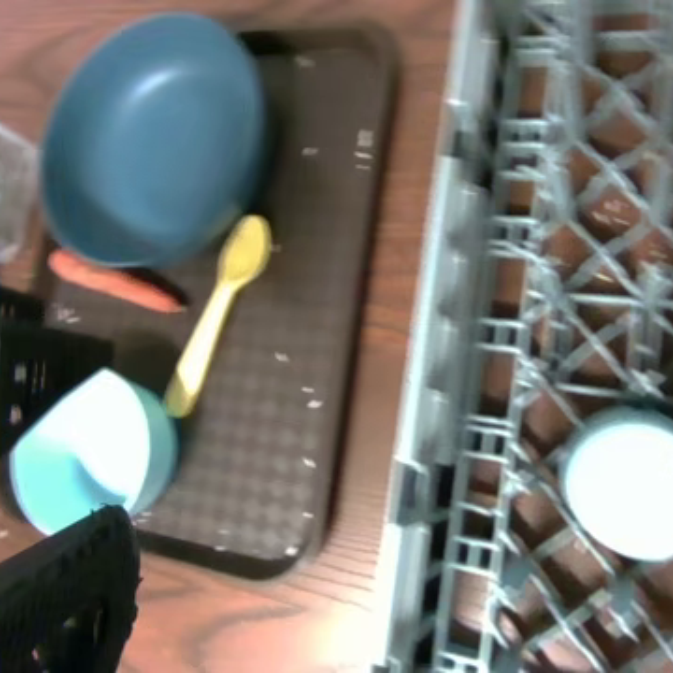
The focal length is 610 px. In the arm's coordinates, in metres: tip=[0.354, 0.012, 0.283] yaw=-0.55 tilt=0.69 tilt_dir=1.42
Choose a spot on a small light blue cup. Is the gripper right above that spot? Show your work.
Small light blue cup: pixel (94, 457)
Going straight down, the gripper lands at: (560, 483)
Gap right in the picture: about -0.349 m
Gap up in the picture: about 0.011 m
Picture right, in the arm's axes = (cos(yaw), sin(yaw)) = (cos(-0.55), sin(-0.55)) = (0.853, -0.523)
Picture up, in the arm's axes = (-sin(yaw), cos(yaw)) = (0.523, 0.853)
Move = gap right * picture right + gap up * picture up = -0.349 * (0.853, -0.523) + 0.011 * (0.523, 0.853) = (-0.292, 0.192) m
New position = tip + move = (0.354, 0.012) + (-0.292, 0.192) = (0.062, 0.204) m
Length of the move = sqrt((-0.292)^2 + 0.192^2) = 0.349 m
Lined up (within 0.02 m)? 0.349 >= 0.02, so no
